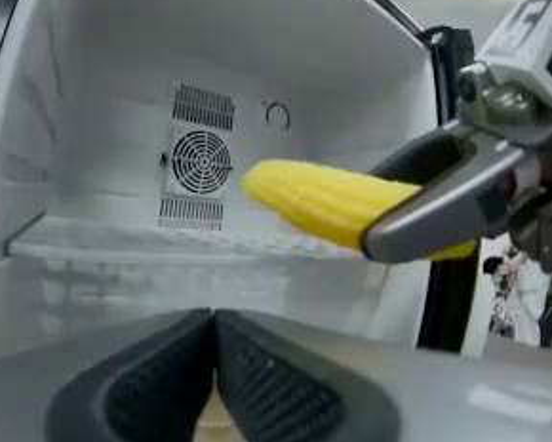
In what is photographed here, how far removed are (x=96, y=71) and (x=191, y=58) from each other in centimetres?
12.2

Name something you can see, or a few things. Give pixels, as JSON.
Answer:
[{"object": "corn", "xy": [335, 200]}]

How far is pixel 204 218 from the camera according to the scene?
0.371m

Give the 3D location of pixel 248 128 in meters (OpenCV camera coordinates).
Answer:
(-0.037, -0.133, 0.402)

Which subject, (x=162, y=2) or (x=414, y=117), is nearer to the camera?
(x=162, y=2)

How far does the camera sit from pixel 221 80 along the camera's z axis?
1.192 ft

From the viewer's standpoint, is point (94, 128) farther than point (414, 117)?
No

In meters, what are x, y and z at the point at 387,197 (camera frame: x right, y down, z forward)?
(0.058, -0.011, 0.150)

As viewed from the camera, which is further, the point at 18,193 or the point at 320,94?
the point at 320,94

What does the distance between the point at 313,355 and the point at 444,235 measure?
0.285 ft

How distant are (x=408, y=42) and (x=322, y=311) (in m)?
0.363

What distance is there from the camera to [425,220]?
0.420 feet

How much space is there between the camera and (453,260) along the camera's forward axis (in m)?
0.312

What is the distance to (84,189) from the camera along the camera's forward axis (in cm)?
27.2

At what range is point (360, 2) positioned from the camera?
0.230 m

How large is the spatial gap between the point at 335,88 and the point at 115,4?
31.9 cm

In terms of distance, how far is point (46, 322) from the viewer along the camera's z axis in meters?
0.261

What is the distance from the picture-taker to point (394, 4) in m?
0.265
